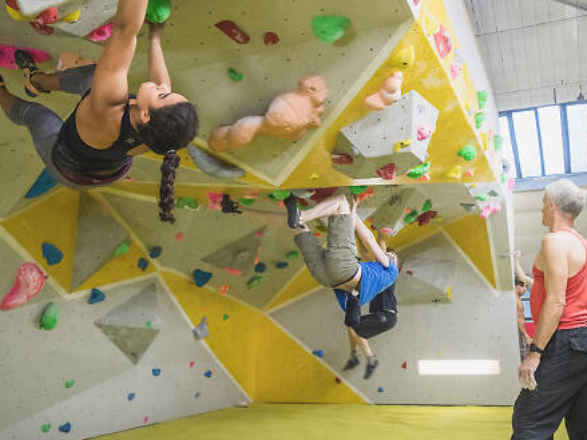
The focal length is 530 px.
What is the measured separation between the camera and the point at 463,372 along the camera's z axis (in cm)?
631

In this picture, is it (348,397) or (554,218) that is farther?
(348,397)

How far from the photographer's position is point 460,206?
563cm

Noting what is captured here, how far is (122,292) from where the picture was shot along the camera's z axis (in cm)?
503

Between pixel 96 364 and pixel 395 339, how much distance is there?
11.5ft

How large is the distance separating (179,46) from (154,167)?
1.34m

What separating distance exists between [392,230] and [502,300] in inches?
72.6

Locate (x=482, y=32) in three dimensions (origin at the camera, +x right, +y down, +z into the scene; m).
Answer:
(2.76, -2.74, 7.37)

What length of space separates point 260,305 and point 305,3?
5057 millimetres

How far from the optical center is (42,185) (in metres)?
3.78

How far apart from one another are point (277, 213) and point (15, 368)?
2.16m

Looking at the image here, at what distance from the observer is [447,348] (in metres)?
6.42

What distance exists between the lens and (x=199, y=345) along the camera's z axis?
6.04 m

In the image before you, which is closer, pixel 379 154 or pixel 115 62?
pixel 115 62

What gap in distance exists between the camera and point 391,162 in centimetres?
349

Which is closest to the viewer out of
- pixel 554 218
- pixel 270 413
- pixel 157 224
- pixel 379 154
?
pixel 554 218

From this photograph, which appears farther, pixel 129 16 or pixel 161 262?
pixel 161 262

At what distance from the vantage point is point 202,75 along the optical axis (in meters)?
2.94

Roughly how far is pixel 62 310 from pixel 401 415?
3444mm

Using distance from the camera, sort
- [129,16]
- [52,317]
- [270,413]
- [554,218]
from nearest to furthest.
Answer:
[129,16] → [554,218] → [52,317] → [270,413]

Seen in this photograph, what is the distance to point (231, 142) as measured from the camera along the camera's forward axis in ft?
10.5

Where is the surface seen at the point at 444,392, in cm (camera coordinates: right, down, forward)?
(181, 205, 631)

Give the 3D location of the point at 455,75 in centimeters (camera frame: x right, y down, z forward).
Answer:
(110, -98, 346)
